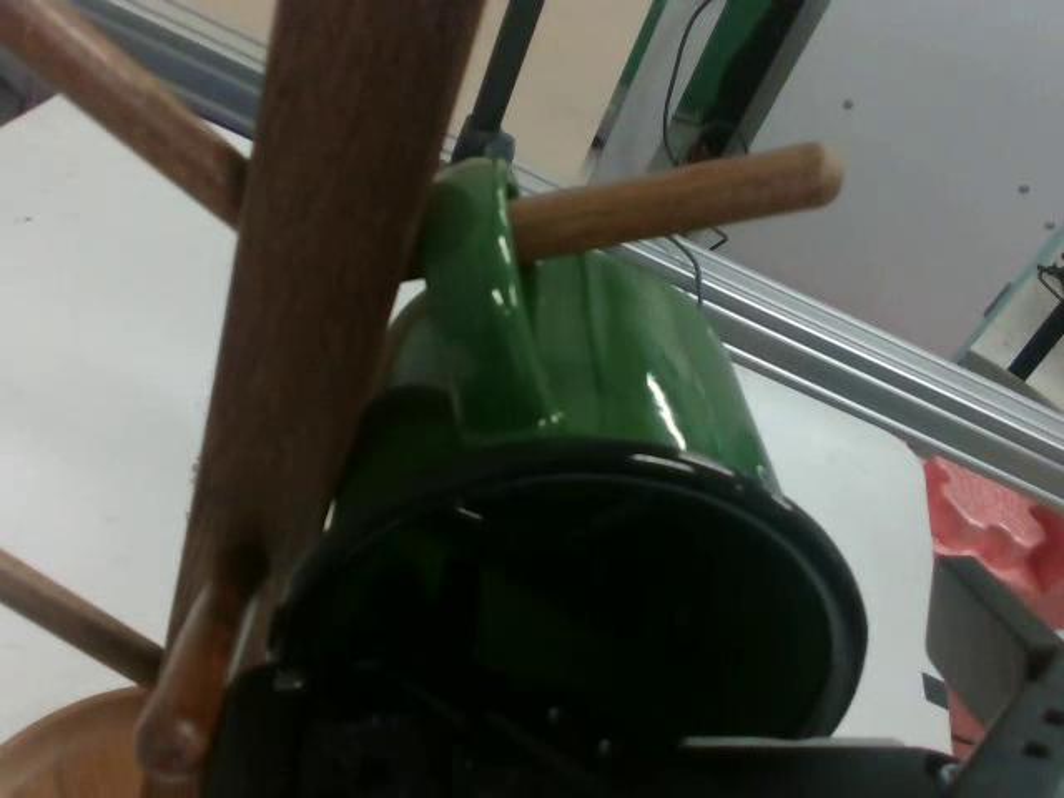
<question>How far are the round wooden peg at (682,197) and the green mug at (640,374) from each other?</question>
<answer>3.6 cm</answer>
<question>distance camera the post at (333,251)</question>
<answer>12.6 cm</answer>
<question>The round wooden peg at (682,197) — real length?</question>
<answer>4.2 cm</answer>
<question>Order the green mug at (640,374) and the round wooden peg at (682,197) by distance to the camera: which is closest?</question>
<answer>the round wooden peg</answer>
